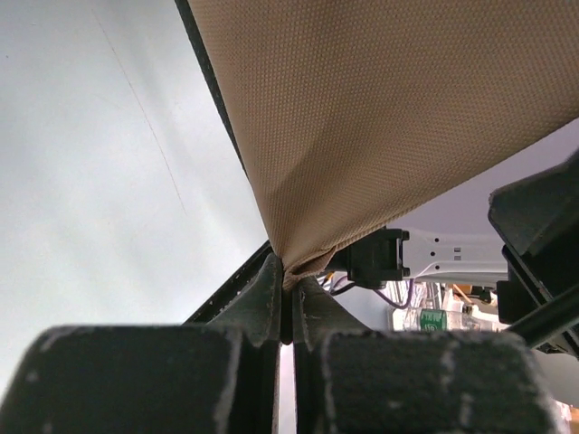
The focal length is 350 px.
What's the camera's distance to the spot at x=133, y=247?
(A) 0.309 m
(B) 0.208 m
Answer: A
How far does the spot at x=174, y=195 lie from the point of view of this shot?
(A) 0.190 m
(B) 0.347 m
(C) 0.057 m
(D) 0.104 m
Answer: B
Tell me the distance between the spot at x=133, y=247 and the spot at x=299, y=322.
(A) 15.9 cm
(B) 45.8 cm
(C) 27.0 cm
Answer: C
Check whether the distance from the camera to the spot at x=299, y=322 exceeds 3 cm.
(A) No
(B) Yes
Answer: B
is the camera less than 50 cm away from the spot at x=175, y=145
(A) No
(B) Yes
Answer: B
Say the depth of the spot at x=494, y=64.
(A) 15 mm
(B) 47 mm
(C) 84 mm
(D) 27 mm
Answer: C
